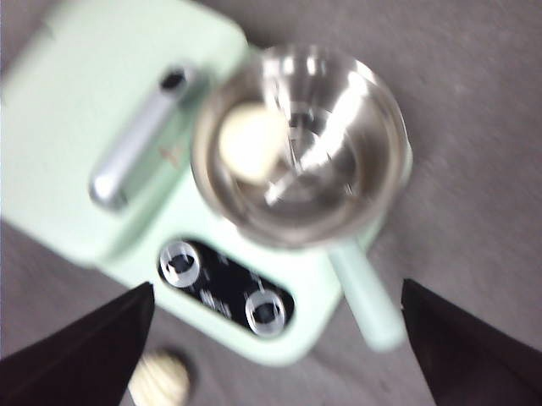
What lateral offset separates the smooth plain bun from the gripper's fingertips?
Left: 0.020 metres.
Q: how far are the fingertips from the steamer?
About 0.205 metres.
After going 0.4 metres forward, am I still short of the smooth plain bun? (Y/N)
N.
